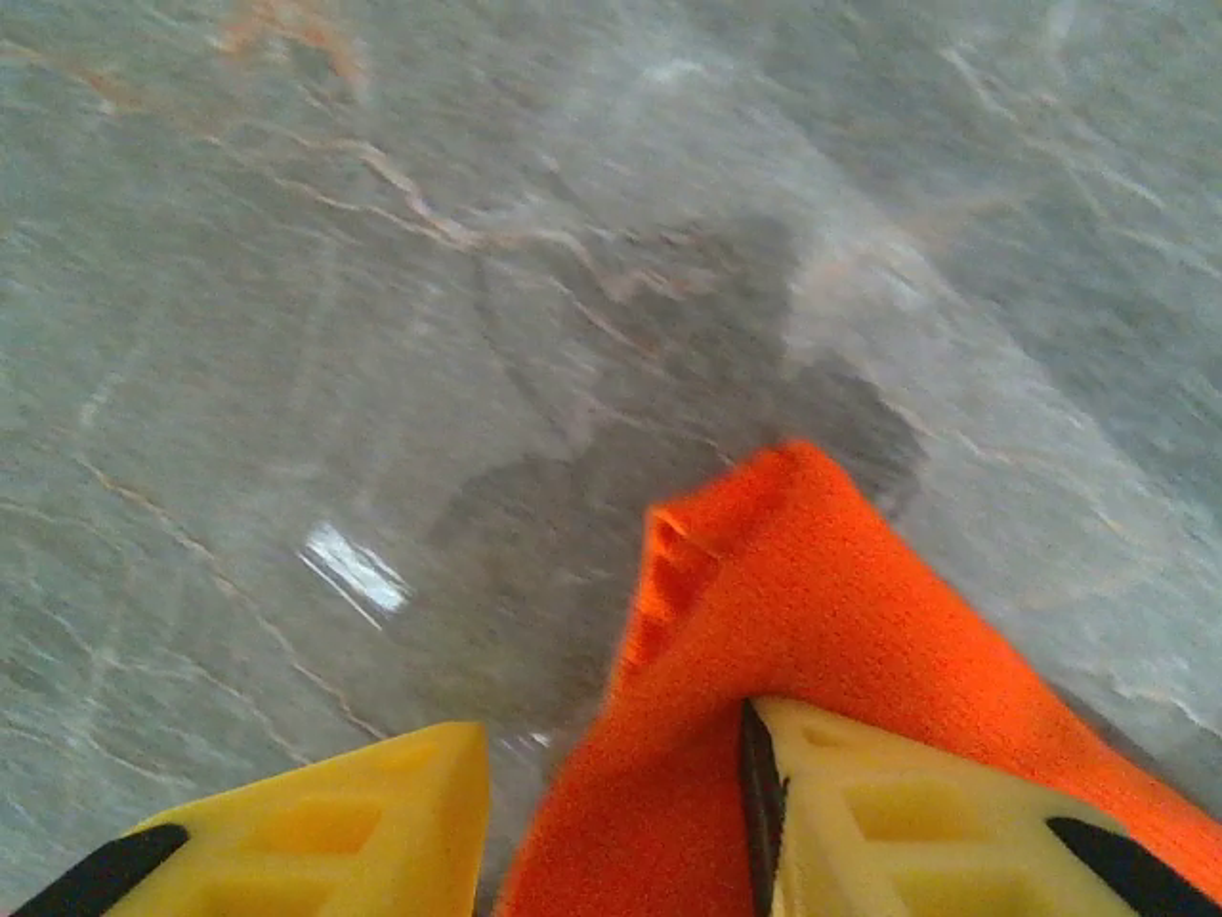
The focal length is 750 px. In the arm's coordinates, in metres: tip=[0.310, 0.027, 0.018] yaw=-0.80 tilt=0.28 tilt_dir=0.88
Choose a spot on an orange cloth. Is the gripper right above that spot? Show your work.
Orange cloth: pixel (783, 591)
Where the gripper would land: (611, 737)
Gap right in the image ≈ 0.021 m
Gap up in the image ≈ 0.019 m
Image right, in the arm's axes = (cos(yaw), sin(yaw)) = (cos(-0.80), sin(-0.80)) = (0.697, -0.717)
Image up, in the arm's axes = (-sin(yaw), cos(yaw)) = (0.717, 0.697)
Move = gap right · image right + gap up · image up = 0.021 · (0.697, -0.717) + 0.019 · (0.717, 0.697) = (0.028, -0.002) m
New position = tip + move = (0.310, 0.027) + (0.028, -0.002) = (0.338, 0.025) m
Distance to move = √(0.028² + (-0.002)²) = 0.028 m
Lined up (within 0.02 m)? 0.028 ≥ 0.02, so no
